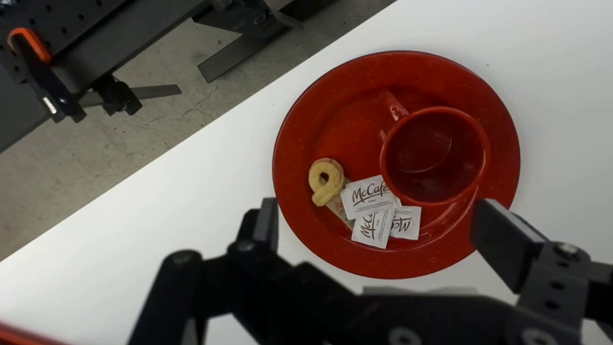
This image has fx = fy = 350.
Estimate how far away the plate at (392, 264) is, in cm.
40.2
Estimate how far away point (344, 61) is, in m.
0.39
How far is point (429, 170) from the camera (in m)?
0.41
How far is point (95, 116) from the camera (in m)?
1.45
